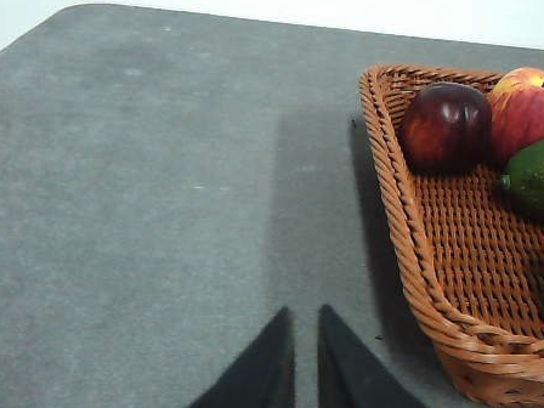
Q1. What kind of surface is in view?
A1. It is a flat, grey surface that looks like a tabletop.

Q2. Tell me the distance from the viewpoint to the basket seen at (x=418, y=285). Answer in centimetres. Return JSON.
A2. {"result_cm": 21.9}

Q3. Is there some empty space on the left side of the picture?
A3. Yes, there is.

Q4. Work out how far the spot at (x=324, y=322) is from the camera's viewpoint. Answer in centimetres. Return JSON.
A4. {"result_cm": 11.4}

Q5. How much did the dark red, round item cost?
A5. The photo doesn't show what it cost, so I can't tell.

